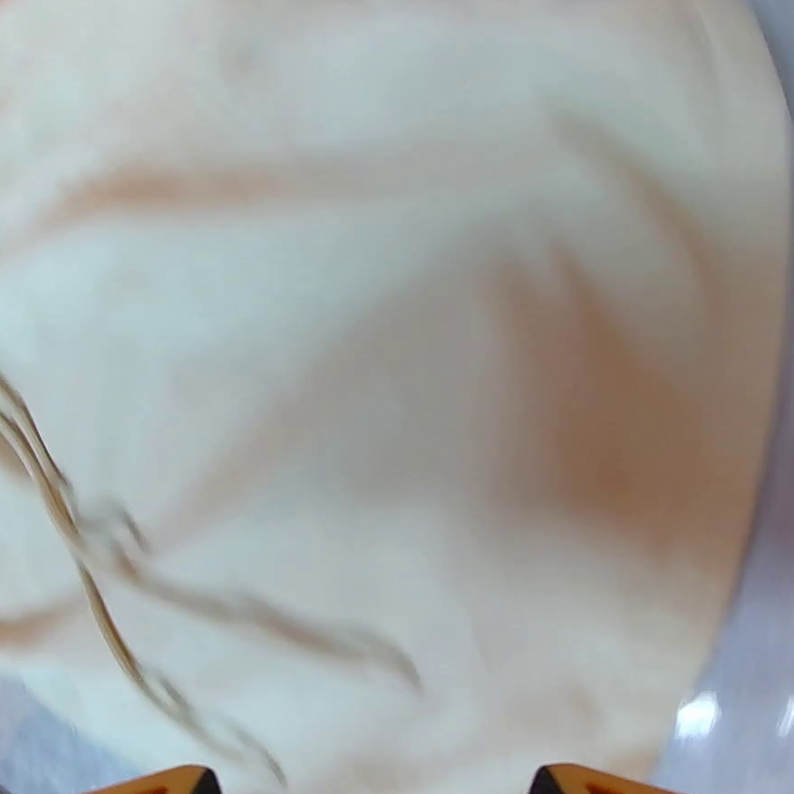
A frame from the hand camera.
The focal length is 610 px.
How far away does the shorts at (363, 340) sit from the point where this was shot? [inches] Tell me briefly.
Somewhere near 6.8 inches.
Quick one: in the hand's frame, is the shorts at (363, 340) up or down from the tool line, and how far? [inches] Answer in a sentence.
The gripper should go 1.5 inches up.
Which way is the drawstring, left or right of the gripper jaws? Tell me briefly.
Confirmed: left.
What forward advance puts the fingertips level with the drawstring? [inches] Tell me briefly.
Roughly 5.1 inches.
